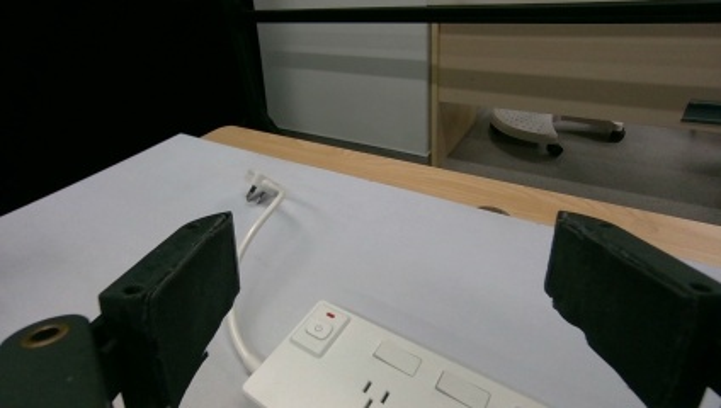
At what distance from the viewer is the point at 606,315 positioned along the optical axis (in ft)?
0.26

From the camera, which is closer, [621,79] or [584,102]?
[621,79]

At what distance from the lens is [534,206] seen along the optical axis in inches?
16.77

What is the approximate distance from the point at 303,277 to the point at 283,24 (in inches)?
63.73

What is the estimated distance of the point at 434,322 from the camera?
288 mm

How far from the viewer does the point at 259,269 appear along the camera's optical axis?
1.167 ft

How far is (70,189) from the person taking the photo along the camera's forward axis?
529 millimetres

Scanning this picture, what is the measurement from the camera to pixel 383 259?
352 millimetres

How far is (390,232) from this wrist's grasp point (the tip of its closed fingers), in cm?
27.3

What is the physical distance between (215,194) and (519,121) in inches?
65.27

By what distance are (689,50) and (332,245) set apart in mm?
1237

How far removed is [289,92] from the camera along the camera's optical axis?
1.85 m

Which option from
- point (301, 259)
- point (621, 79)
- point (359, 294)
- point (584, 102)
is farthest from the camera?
point (584, 102)

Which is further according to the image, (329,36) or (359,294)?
(329,36)

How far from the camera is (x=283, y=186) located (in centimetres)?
47.9

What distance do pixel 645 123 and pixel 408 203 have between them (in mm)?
1149

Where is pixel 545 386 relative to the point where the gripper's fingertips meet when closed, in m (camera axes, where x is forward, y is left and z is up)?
(0.127, -0.112, -0.111)

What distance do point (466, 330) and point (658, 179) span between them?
1.67 metres

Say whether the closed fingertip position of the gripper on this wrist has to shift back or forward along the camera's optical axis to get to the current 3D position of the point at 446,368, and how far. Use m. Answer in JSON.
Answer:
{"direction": "forward", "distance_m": 0.118}

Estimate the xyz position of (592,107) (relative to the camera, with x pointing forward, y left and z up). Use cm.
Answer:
(121.4, -77.4, 32.2)

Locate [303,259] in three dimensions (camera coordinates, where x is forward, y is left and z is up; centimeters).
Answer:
(36.2, 5.4, -5.3)

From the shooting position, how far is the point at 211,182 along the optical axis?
50.6cm

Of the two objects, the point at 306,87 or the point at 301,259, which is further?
the point at 306,87

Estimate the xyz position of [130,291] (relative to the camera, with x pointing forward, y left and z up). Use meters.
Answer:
(0.063, 0.039, -0.015)

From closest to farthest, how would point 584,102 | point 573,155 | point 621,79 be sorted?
point 621,79 → point 584,102 → point 573,155

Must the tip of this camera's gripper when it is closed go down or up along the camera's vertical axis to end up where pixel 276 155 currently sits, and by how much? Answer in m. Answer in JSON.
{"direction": "up", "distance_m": 0.088}

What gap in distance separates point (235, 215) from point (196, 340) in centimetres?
37.9
